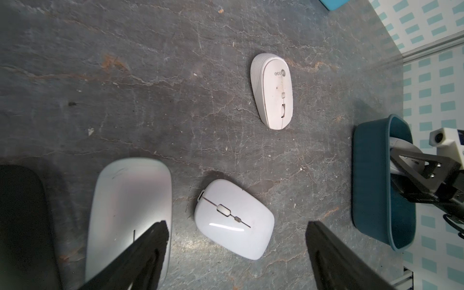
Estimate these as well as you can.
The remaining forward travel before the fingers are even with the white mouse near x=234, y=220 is 53 millimeters.
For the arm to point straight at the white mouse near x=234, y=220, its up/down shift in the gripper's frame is 57 millimeters down.
